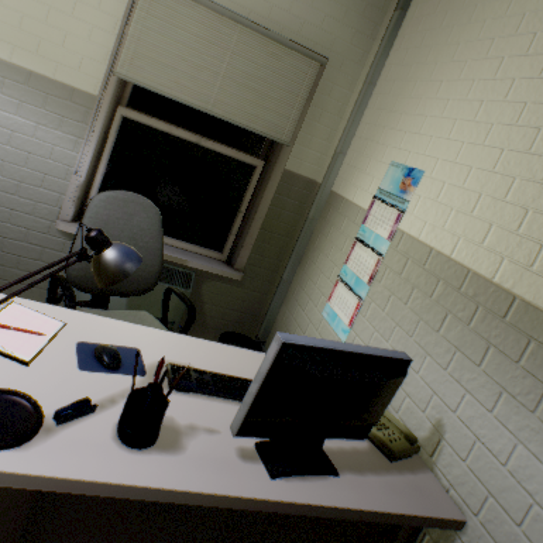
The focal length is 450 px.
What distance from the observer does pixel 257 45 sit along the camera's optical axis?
2879 millimetres

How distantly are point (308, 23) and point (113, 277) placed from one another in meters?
2.52

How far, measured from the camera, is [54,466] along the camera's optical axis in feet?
3.75

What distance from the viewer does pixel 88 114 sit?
2.84 m

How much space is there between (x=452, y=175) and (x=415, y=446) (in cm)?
117

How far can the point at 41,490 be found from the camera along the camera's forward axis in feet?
4.05

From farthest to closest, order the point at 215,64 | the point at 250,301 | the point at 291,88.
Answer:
1. the point at 250,301
2. the point at 291,88
3. the point at 215,64

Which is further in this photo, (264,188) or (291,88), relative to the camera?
(264,188)

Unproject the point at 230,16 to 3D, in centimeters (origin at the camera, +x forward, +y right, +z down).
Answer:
(275, -27, -166)

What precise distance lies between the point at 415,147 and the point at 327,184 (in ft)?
2.78

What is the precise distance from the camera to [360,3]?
2991 mm

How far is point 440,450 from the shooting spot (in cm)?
176

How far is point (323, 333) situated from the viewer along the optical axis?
2746mm

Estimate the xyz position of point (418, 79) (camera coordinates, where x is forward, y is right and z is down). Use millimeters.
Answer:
(2490, 846, -1113)

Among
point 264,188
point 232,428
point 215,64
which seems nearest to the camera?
point 232,428

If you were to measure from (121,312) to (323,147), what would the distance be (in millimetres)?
1864

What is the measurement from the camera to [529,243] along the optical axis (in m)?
1.60

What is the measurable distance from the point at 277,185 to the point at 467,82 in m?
1.56

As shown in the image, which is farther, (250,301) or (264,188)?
(250,301)

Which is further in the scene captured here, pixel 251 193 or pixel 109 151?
pixel 251 193

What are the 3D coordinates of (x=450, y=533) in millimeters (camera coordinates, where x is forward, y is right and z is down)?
(1649, 610, 880)

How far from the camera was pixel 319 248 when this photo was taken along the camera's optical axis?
308 cm

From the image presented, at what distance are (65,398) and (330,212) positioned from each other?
213 centimetres
